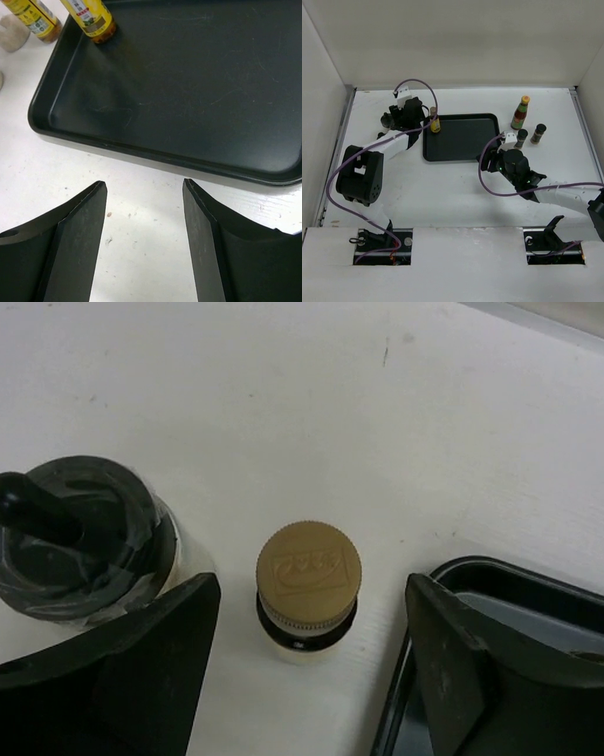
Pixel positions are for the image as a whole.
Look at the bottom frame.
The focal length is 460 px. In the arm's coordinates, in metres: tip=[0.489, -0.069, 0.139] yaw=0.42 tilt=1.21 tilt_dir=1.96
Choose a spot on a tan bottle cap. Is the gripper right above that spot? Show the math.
Tan bottle cap: pixel (308, 569)
Spot straight below the gripper: (310, 584)
Gap right in the picture ~ -0.002 m
Gap up in the picture ~ -0.002 m
Picture right, in the arm's axes = (cos(yaw), sin(yaw)) = (cos(0.42), sin(0.42)) = (0.913, 0.408)
Picture up, in the arm's axes = (-sin(yaw), cos(yaw)) = (-0.408, 0.913)
Move = gap right * picture right + gap up * picture up = -0.002 * (0.913, 0.408) + (-0.002) * (-0.408, 0.913) = (-0.001, -0.003) m
New position = tip + move = (0.489, -0.069) + (-0.001, -0.003) = (0.488, -0.072) m
Distance to move = sqrt((-0.001)**2 + (-0.003)**2) = 0.003 m
Lined up (within 0.02 m)? 0.003 < 0.02, so yes
